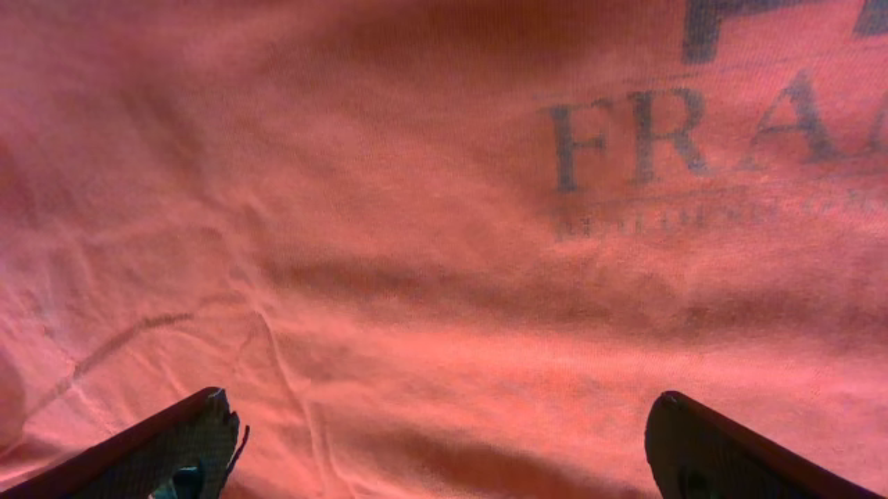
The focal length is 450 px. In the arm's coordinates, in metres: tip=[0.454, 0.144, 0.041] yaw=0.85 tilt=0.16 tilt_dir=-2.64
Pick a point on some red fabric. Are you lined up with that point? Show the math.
Red fabric: at (300, 237)
Spot straight below the gripper: (463, 308)
Gap right in the image ≈ -0.050 m
Gap up in the image ≈ 0.020 m
Image right, in the arm's axes = (cos(yaw), sin(yaw)) = (cos(0.85), sin(0.85)) = (0.660, 0.751)
Image up, in the arm's axes = (-sin(yaw), cos(yaw)) = (-0.751, 0.660)
Move = gap right × image right + gap up × image up = -0.050 × (0.660, 0.751) + 0.020 × (-0.751, 0.660) = (-0.048, -0.024) m
Goal = tip + move = (0.454, 0.144) + (-0.048, -0.024) = (0.406, 0.120) m
Length of the move = √((-0.048)² + (-0.024)²) = 0.054 m
Lined up (within 0.02 m)? 0.054 ≥ 0.02, so no
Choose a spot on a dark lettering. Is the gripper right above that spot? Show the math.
Dark lettering: at (799, 92)
Spot straight below the gripper: (463, 308)
Gap right in the image ≈ 0.075 m
Gap up in the image ≈ 0.063 m
Image right, in the arm's axes = (cos(yaw), sin(yaw)) = (cos(0.85), sin(0.85)) = (0.660, 0.751)
Image up, in the arm's axes = (-sin(yaw), cos(yaw)) = (-0.751, 0.660)
Move = gap right × image right + gap up × image up = 0.075 × (0.660, 0.751) + 0.063 × (-0.751, 0.660) = (0.002, 0.098) m
Goal = tip + move = (0.454, 0.144) + (0.002, 0.098) = (0.456, 0.242) m
Length of the move = √(0.002² + 0.098²) = 0.098 m
Lined up (within 0.02 m)? 0.098 ≥ 0.02, so no
